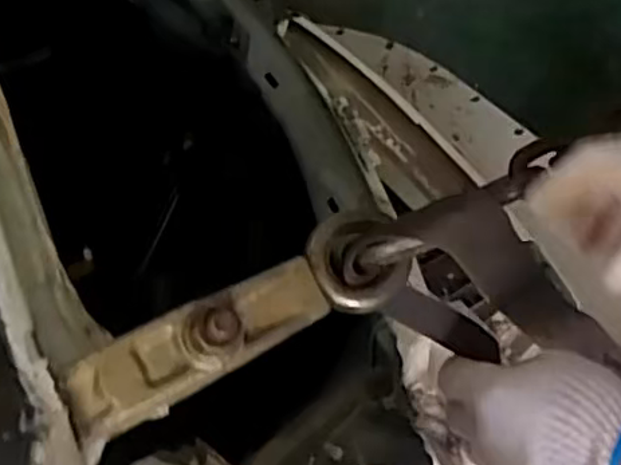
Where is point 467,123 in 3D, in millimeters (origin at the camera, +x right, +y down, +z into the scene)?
(365, -252, 1795)

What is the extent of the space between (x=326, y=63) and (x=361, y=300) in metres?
0.83

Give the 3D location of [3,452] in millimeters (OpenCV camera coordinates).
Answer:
(-129, 92, 375)

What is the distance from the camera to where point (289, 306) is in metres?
0.45

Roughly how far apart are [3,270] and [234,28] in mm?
697

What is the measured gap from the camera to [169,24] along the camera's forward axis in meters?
1.34

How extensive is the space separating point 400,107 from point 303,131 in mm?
281

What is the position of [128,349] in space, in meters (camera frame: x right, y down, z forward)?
(-0.083, 0.053, 0.395)

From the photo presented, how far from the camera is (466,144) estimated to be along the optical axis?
177.2 centimetres

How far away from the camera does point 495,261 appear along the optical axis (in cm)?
47.7

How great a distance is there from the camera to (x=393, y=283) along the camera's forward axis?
18.71 inches

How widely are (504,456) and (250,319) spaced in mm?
165

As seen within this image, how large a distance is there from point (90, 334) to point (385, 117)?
81.5cm

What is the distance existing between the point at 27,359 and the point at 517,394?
0.834 ft

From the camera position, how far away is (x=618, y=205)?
47.8cm

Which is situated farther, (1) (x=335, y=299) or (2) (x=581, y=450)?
(1) (x=335, y=299)

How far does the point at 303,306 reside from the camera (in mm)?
453

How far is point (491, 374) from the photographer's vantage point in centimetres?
47.8

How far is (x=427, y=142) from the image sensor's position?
1.14m

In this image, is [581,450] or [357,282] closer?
[581,450]
